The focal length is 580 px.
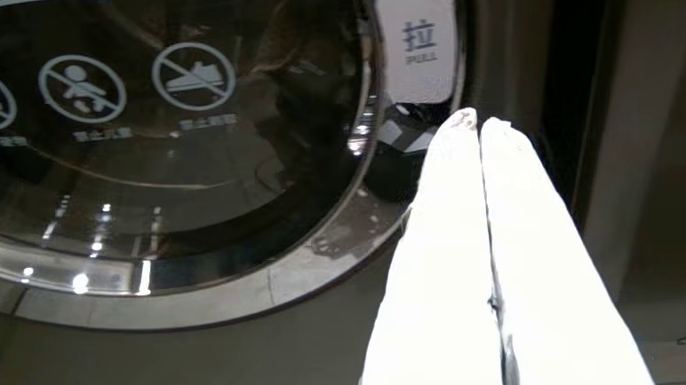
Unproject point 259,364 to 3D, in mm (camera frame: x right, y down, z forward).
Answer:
(-86, 183, 646)

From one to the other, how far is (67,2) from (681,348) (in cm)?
70.9

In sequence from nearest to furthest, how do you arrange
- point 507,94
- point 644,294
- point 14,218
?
1. point 507,94
2. point 14,218
3. point 644,294

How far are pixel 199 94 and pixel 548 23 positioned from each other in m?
0.256

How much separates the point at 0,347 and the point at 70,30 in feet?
1.220

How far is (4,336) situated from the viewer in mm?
602

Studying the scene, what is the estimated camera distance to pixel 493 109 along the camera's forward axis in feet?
1.427

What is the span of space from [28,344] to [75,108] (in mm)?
301

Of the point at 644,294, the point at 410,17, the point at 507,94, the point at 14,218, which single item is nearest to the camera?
the point at 410,17

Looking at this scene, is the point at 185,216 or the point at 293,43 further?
the point at 185,216

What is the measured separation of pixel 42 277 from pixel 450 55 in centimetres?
39.2

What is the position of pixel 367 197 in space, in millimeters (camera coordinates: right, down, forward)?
(22, 3, 478)

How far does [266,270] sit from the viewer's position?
528 mm

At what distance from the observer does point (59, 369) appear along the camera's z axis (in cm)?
64.4

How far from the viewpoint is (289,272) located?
0.532m

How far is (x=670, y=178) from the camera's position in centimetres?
46.9

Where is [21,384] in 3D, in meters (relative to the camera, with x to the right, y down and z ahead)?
(-0.331, 0.201, 0.666)

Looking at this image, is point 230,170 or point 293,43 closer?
point 293,43

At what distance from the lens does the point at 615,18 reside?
0.402 meters

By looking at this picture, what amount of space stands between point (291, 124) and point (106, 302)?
24.6cm

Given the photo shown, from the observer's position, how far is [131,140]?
0.446 meters

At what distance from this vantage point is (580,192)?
1.721 feet

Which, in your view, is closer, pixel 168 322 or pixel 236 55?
pixel 236 55
